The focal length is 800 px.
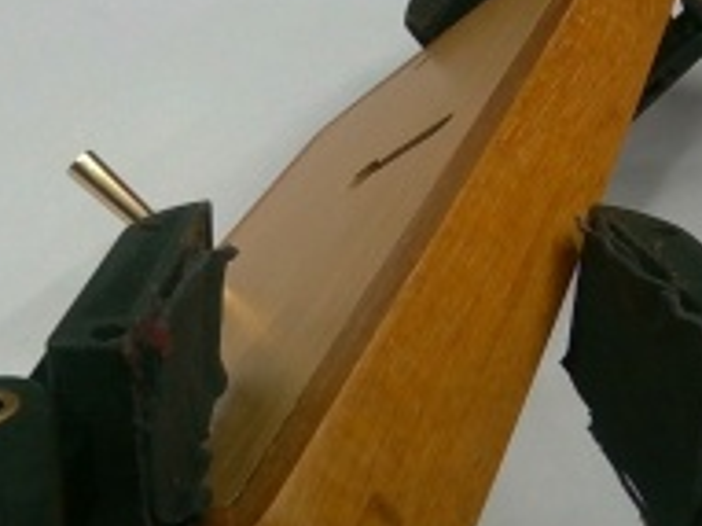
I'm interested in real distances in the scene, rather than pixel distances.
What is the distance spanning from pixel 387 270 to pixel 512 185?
2.1cm

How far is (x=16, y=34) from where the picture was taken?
31.9cm

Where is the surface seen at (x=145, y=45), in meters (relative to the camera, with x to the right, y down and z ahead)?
(-0.083, -0.087, 0.315)

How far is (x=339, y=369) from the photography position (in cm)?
8.2

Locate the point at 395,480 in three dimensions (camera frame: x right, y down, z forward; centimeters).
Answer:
(0.4, 2.1, 7.7)

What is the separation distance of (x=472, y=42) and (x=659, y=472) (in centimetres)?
12.5

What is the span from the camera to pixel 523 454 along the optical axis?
0.189 meters

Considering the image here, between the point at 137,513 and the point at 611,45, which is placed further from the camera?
the point at 611,45

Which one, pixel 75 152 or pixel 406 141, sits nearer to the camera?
pixel 406 141

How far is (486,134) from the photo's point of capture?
10.9cm

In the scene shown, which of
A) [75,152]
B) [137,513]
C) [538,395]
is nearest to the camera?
[137,513]

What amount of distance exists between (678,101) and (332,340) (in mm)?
251

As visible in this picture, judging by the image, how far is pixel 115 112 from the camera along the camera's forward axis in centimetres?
28.2

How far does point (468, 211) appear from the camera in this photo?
0.096 meters

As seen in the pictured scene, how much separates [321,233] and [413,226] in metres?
0.054

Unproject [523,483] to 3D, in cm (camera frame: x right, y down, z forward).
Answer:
(3.9, 5.0, 18.4)

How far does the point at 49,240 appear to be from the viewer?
0.234m

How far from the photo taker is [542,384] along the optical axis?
0.205 m

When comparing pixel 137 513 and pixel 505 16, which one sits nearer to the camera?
pixel 137 513

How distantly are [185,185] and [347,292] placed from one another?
0.167 meters

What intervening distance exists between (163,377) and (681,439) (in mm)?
50

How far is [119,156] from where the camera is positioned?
0.869 ft

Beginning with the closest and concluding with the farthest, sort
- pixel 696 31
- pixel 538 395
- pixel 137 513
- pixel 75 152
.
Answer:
pixel 137 513 → pixel 696 31 → pixel 538 395 → pixel 75 152
